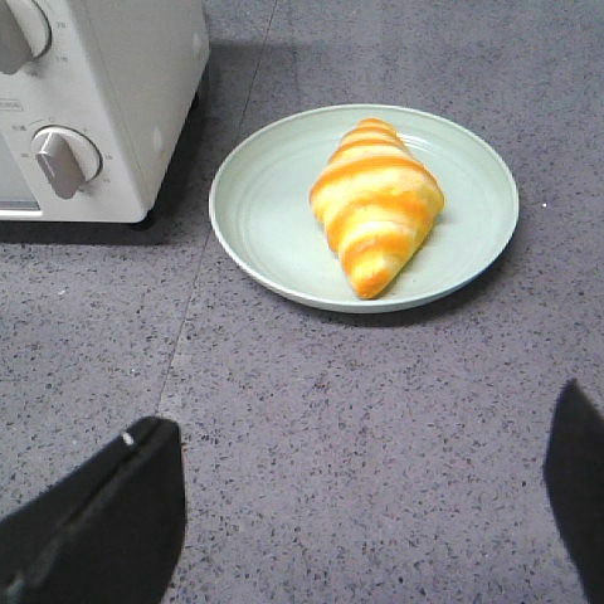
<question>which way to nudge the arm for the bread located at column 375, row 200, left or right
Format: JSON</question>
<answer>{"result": "right"}</answer>
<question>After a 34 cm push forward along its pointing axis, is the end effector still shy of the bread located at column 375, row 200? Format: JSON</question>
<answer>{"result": false}</answer>
